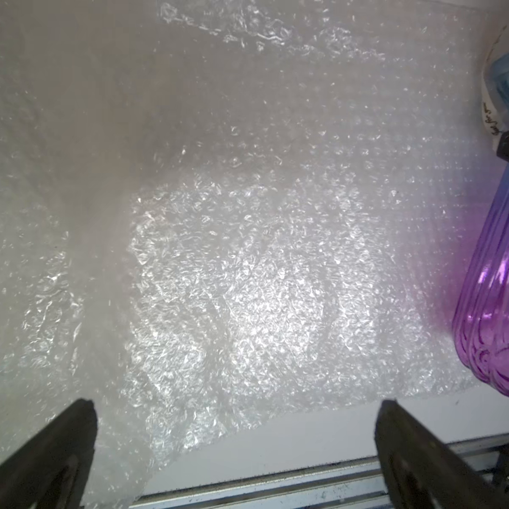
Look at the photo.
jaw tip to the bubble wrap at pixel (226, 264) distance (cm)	12.3
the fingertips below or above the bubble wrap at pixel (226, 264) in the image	below
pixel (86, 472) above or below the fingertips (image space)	below
